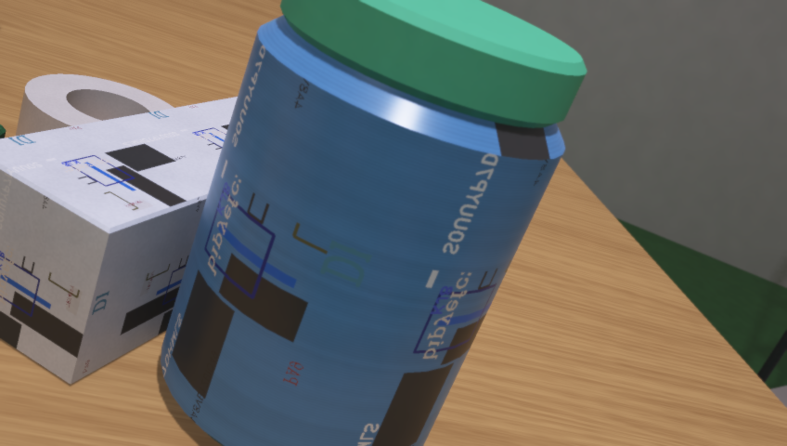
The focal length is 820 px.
From where this photo was taken, how far away is the jar seen at x=363, y=217? Answer: 16.5 cm
Estimate the camera's range to the spot at x=161, y=229. Answer: 20.2 cm
Next, the distance between the spot at x=422, y=165 and the jar seen at x=363, y=217. Answer: 1.6 cm
Of the spot at x=422, y=165 and the spot at x=571, y=227, which one is farther from the camera? Answer: The spot at x=571, y=227
